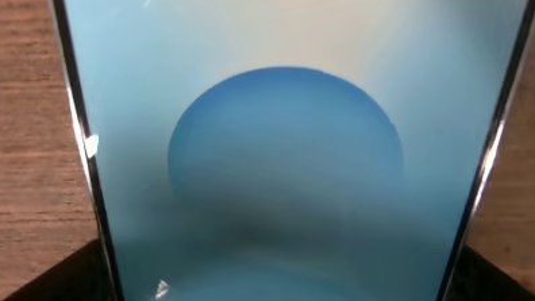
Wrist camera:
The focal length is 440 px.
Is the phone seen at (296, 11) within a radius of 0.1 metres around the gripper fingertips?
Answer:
yes
